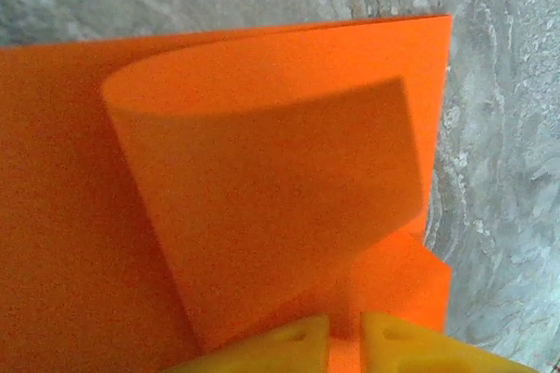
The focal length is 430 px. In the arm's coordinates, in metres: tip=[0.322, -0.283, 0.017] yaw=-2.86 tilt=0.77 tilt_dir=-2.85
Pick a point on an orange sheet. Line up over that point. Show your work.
Orange sheet: at (280, 145)
Going straight down, the gripper lands at: (339, 334)
Gap right in the picture ≈ -0.012 m
Gap up in the picture ≈ 0.048 m
Picture right, in the arm's axes = (cos(yaw), sin(yaw)) = (cos(-2.86), sin(-2.86)) = (-0.961, -0.278)
Picture up, in the arm's axes = (-sin(yaw), cos(yaw)) = (0.278, -0.961)
Move = gap right × picture right + gap up × picture up = -0.012 × (-0.961, -0.278) + 0.048 × (0.278, -0.961) = (0.025, -0.043) m
New position = tip + move = (0.322, -0.283) + (0.025, -0.043) = (0.347, -0.326) m
Length of the move = √(0.025² + (-0.043)²) = 0.050 m
Lined up to begin with (within 0.02 m)? 0.050 ≥ 0.02, so no
